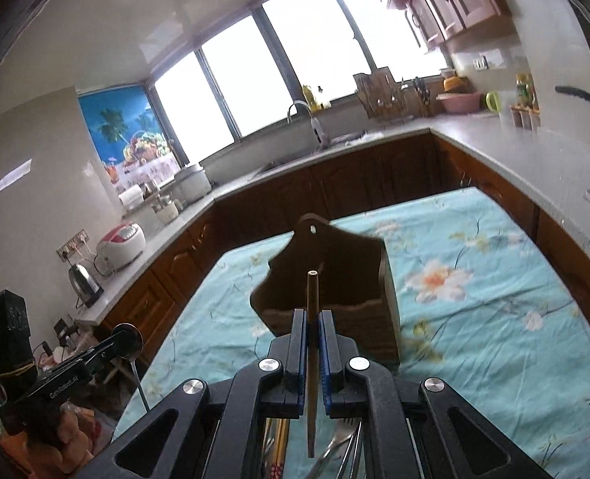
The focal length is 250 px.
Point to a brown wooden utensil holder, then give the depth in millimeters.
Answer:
(345, 298), 285 millimeters

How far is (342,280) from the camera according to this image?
0.922ft

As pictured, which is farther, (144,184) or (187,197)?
(187,197)

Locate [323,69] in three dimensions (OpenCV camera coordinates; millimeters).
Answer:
(212, -1430, 1695)

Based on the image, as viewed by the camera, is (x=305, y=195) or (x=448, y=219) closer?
(x=448, y=219)

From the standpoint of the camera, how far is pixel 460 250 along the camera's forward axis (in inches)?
14.27

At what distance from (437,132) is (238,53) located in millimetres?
1833

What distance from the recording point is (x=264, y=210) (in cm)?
160.6

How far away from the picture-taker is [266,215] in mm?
1626

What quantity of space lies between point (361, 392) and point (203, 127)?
2.553 m

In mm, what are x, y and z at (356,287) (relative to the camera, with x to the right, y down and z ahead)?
(71, 56, 278)

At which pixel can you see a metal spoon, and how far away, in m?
(137,342), 0.198 m

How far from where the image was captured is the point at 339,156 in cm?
132.6

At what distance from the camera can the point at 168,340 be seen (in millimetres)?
498

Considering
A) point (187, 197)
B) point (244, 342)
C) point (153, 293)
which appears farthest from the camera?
point (187, 197)

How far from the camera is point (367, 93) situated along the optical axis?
141.9 cm

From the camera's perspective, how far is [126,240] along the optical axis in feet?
3.755

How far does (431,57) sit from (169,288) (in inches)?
100.88

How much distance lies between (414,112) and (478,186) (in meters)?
1.061

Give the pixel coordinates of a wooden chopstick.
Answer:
(311, 298)
